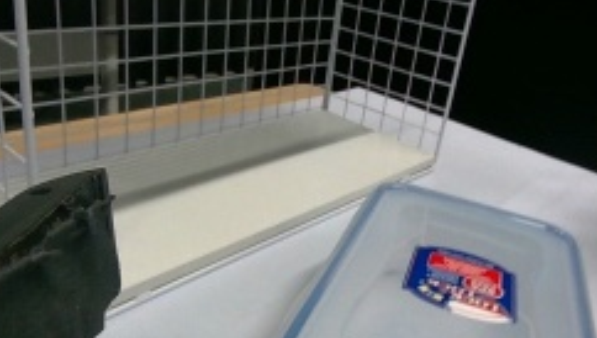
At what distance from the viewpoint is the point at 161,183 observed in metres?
0.415

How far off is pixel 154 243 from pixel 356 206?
0.176 metres

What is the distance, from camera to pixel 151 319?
29.9 centimetres

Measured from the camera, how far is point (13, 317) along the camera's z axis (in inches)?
2.62

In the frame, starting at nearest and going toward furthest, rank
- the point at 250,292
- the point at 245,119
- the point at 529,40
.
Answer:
the point at 250,292, the point at 245,119, the point at 529,40

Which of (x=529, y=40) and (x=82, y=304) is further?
(x=529, y=40)

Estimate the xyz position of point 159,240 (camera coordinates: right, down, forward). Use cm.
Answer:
(-8.8, 4.6, 34.6)

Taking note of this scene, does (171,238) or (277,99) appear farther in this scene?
(277,99)

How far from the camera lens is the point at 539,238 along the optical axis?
31.2cm

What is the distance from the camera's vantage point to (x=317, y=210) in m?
0.413

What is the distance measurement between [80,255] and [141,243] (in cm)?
26.8

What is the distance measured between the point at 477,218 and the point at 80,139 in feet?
1.135

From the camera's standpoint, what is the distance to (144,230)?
0.354 metres

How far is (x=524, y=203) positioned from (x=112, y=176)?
36.4 centimetres

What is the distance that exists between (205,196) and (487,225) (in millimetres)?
203

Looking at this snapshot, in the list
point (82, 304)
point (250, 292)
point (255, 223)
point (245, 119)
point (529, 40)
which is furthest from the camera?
point (529, 40)

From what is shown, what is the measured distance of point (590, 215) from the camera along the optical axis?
0.489 metres

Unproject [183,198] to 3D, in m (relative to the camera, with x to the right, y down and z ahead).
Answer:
(-0.083, 0.022, 0.398)

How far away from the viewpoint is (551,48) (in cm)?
71.9

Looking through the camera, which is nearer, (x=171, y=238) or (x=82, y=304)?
(x=82, y=304)

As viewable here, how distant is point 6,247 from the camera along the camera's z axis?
0.220 feet

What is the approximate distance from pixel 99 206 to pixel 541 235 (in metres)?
0.290

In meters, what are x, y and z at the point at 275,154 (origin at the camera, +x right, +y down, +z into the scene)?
(-0.021, -0.013, 0.494)
